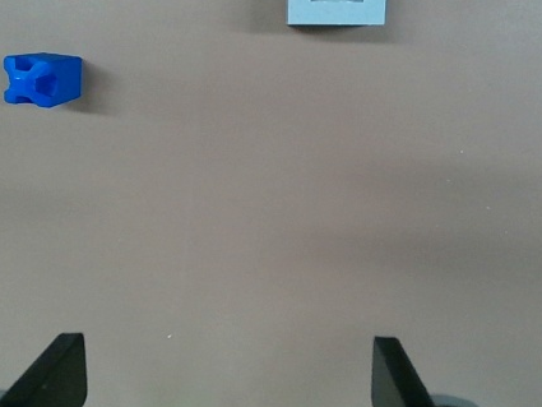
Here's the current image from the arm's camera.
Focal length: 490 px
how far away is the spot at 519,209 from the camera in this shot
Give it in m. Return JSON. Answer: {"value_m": 0.599}
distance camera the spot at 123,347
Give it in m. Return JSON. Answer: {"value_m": 0.654}
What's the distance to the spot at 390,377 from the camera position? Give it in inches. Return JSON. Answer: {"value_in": 4.8}
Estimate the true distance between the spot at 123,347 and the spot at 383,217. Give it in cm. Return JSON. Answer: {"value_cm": 37.5}
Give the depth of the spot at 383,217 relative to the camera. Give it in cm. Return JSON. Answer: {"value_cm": 59.9}
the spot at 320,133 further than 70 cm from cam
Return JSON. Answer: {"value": false}
